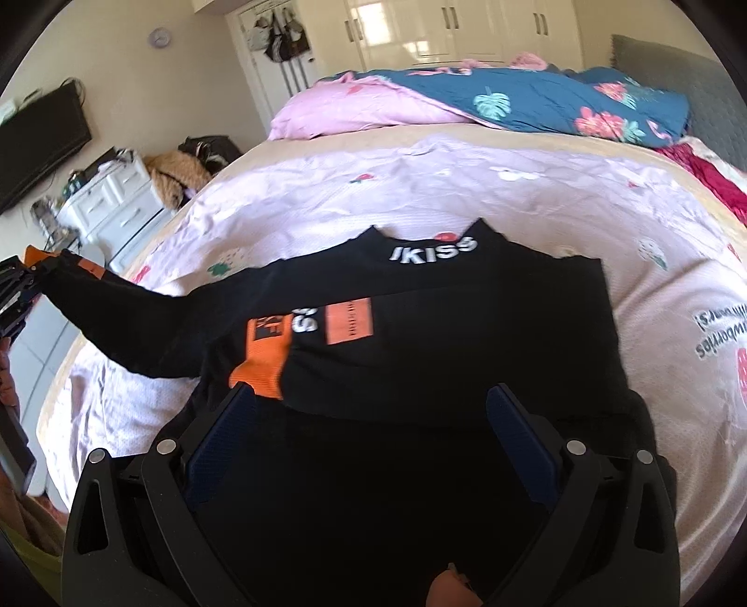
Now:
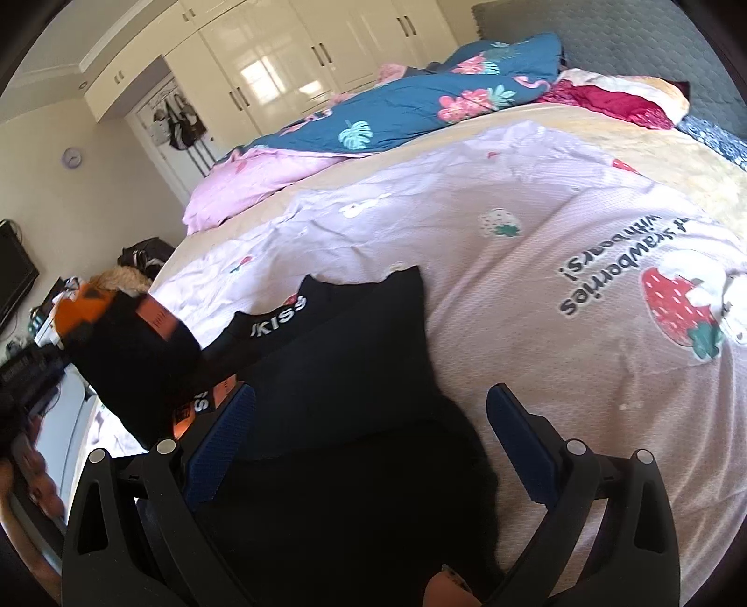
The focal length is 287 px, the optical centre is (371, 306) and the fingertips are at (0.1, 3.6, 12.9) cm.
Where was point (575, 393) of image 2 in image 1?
[703, 421]
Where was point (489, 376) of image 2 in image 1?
[655, 386]
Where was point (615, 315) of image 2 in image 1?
[723, 372]
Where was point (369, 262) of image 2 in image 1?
[534, 233]
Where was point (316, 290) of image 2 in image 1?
[488, 238]
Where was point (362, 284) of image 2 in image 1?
[539, 252]
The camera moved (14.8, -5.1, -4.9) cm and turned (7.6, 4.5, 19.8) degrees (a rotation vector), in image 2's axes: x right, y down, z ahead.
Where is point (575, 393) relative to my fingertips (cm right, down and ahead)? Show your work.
In image 1: (703, 421)
Lens distortion: too large to triangulate
Depth ≈ 15.8 cm
Right of the camera ≈ 14.5 cm
Down from the camera ≈ 6.1 cm
From the fingertips = (right, down, depth) − fingertips = (14.5, 6.1, 15.8) − (0.1, 3.6, 12.9) = (14.4, 2.5, 2.9) cm
Would closing now pinch that exact spot? no
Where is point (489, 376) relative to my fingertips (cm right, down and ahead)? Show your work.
In image 1: (655, 386)
Lens distortion: too large to triangulate
Depth ≈ 20.6 cm
Right of the camera ≈ 9.3 cm
Down from the camera ≈ 5.5 cm
From the fingertips = (right, down, depth) − fingertips = (9.3, 5.5, 20.6) − (0.1, 3.6, 12.9) = (9.2, 1.9, 7.7) cm
Would closing now pinch that exact spot? no
